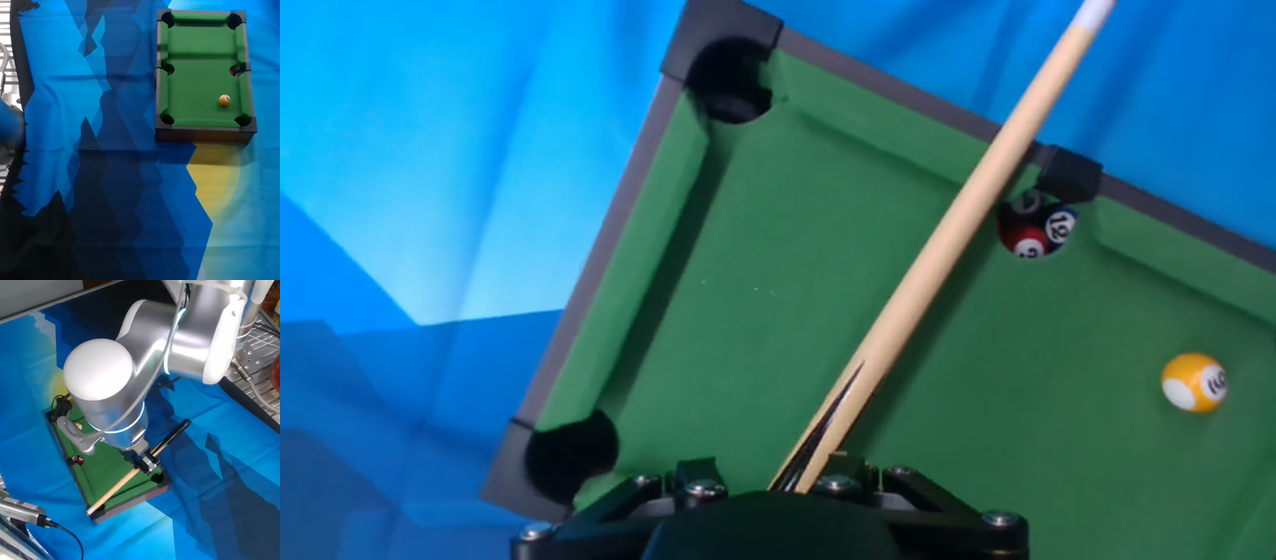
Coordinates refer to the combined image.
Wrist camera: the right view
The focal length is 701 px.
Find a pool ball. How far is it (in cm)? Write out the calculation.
Position in the image: (1194, 382)
Edge pixels: (1194, 354), (1194, 411)
Apparent size = 411 − 354 = 57 px
Real size ≈ 2.5 cm
Depth = focal length × real size ÷ apparent size = 701 × 2.5 ÷ 57 = 30.7 cm
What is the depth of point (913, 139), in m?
0.292
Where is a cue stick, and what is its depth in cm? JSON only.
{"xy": [949, 248], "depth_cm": 28.7}
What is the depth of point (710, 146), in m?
0.306
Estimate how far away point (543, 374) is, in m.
0.298
